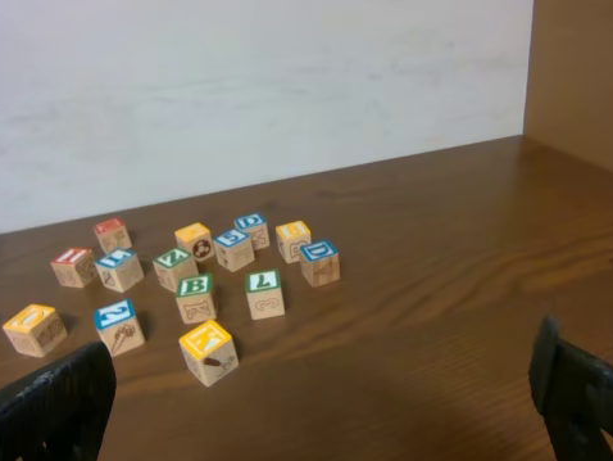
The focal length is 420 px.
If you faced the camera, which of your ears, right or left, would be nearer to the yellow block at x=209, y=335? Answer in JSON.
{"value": "right"}
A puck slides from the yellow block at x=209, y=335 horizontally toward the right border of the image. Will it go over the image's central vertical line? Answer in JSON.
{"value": "yes"}
